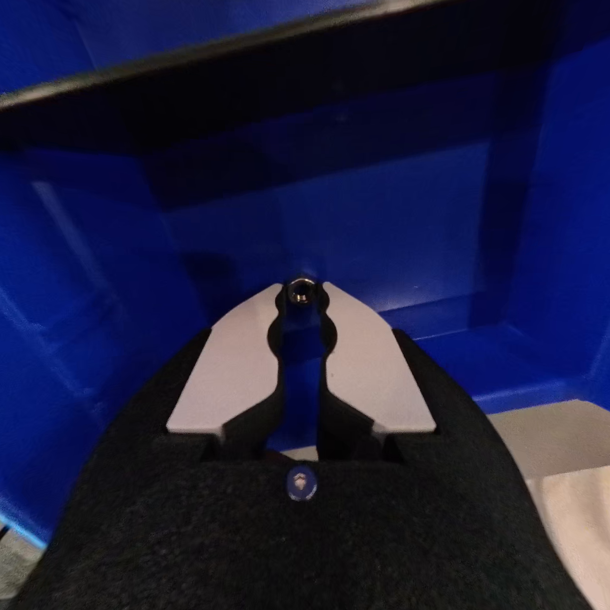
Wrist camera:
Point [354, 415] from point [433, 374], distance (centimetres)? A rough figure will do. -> 3 cm
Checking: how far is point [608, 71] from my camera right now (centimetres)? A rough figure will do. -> 9 cm
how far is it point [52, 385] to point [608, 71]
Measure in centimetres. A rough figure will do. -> 21 cm
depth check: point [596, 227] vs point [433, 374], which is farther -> point [596, 227]
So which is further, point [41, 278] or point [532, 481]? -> point [532, 481]
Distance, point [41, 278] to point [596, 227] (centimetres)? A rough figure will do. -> 20 cm
